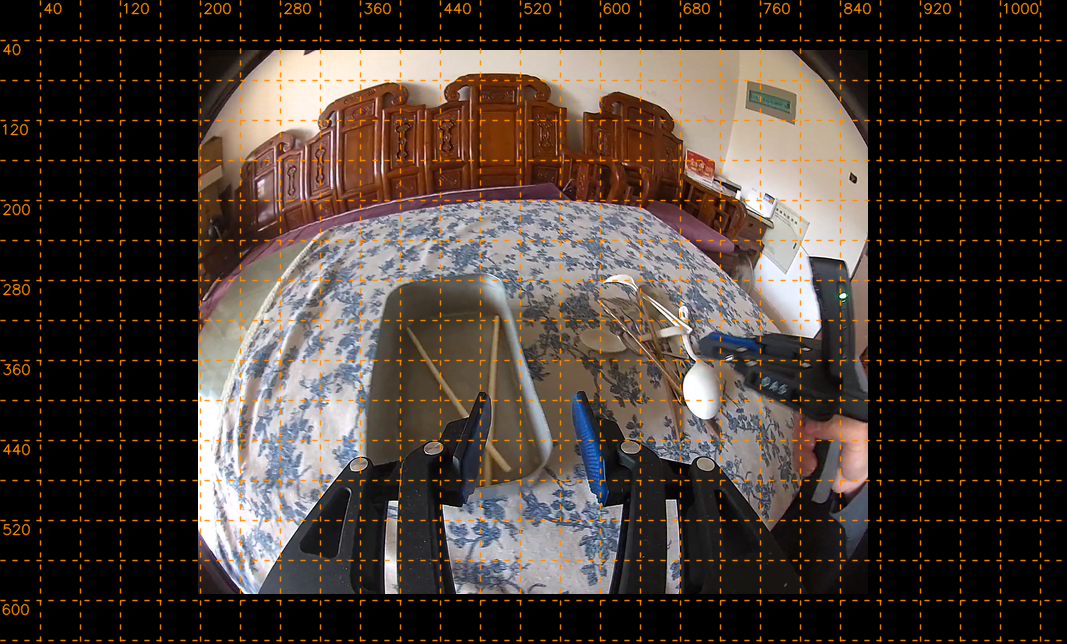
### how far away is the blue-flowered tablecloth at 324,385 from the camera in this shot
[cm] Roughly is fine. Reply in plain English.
From the look of it, the blue-flowered tablecloth at 324,385 is 21 centimeters from the camera.

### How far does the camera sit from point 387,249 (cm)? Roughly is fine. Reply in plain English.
Measured from the camera, point 387,249 is 41 centimeters away.

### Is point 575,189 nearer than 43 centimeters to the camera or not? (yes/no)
No.

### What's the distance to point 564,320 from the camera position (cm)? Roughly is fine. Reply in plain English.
The z-distance from the camera to point 564,320 is 31 centimeters.

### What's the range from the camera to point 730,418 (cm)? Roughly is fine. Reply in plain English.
In this image, the depth of point 730,418 is roughly 22 centimeters.

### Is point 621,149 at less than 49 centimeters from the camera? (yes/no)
No.

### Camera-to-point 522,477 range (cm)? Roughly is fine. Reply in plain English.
The depth of point 522,477 is 18 centimeters.

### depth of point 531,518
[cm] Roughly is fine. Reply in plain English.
The camera is separated from point 531,518 by 16 centimeters.

